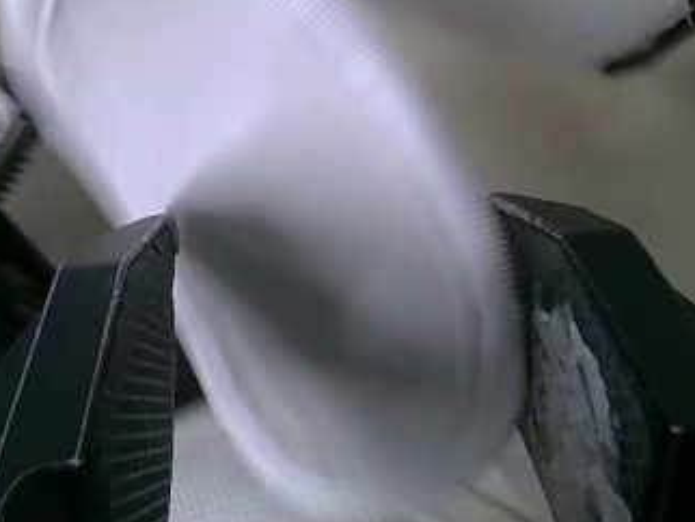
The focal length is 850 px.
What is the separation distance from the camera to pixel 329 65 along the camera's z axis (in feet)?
0.289

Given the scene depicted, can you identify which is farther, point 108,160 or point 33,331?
point 108,160

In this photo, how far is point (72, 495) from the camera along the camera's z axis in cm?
6.2

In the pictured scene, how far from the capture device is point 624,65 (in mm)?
139

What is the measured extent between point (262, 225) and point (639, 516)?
5.0cm

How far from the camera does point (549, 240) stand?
0.078 metres

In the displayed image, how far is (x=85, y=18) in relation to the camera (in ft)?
0.395

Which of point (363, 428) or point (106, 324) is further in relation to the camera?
point (363, 428)

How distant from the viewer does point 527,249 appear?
0.081 metres

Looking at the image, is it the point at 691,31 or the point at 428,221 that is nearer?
the point at 428,221

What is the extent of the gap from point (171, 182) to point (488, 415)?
5.5 centimetres

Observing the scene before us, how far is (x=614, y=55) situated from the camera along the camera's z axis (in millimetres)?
136

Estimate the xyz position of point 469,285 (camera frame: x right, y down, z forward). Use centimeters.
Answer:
(1.2, 0.2, 8.4)

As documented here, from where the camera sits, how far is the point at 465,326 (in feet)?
0.281

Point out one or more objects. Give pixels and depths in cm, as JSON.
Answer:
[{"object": "loose white strap", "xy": [309, 234], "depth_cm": 9.3}]

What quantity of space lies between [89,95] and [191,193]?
1.28 inches

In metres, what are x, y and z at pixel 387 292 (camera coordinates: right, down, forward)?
(0.004, 0.003, 0.088)
